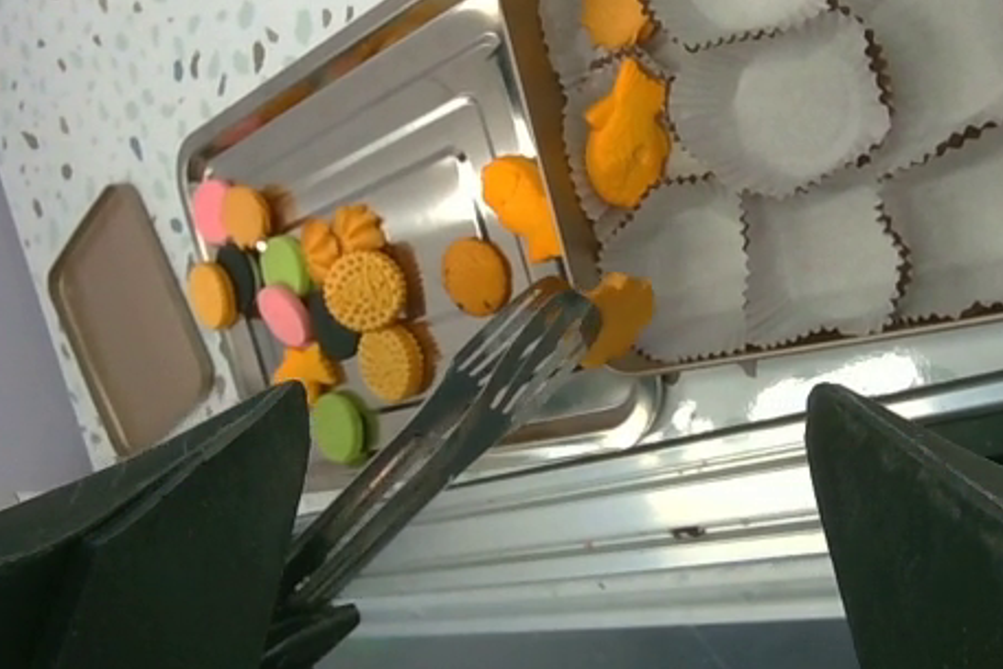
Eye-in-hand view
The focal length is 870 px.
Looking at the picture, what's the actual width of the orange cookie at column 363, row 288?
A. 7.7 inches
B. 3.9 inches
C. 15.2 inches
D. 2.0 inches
D. 2.0 inches

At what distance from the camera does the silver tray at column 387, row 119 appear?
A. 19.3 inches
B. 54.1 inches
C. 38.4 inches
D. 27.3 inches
A. 19.3 inches

